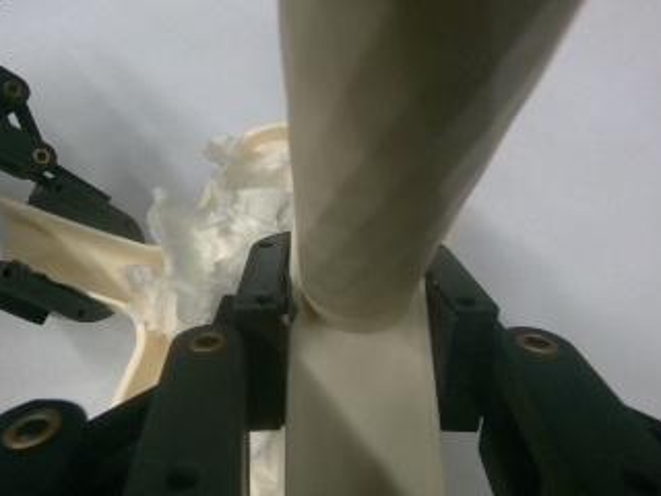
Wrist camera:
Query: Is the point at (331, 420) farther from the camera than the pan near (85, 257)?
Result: no
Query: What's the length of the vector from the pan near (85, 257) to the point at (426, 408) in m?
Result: 0.141 m
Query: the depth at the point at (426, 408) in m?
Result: 0.075 m
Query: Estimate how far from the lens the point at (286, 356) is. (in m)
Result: 0.080 m
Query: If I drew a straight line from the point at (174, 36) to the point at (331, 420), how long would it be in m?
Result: 0.266 m
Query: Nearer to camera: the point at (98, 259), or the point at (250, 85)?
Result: the point at (98, 259)
